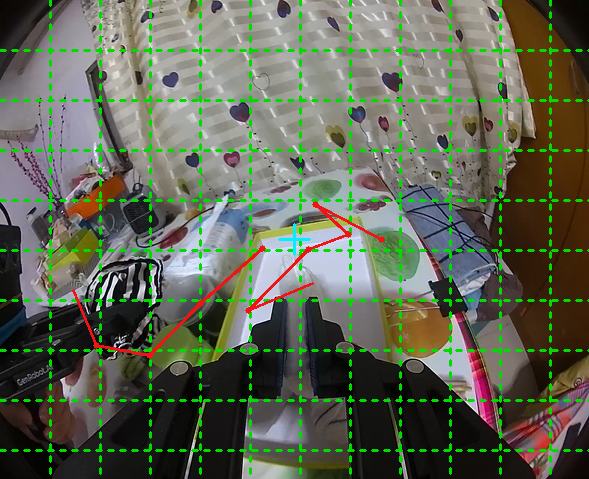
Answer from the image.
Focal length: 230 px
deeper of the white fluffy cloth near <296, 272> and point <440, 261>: point <440, 261>
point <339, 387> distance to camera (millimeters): 66
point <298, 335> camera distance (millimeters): 109
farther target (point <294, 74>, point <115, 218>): point <115, 218>
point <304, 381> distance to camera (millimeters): 90
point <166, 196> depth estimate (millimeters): 657
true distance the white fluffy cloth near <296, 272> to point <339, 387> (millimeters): 87
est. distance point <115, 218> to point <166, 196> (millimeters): 291
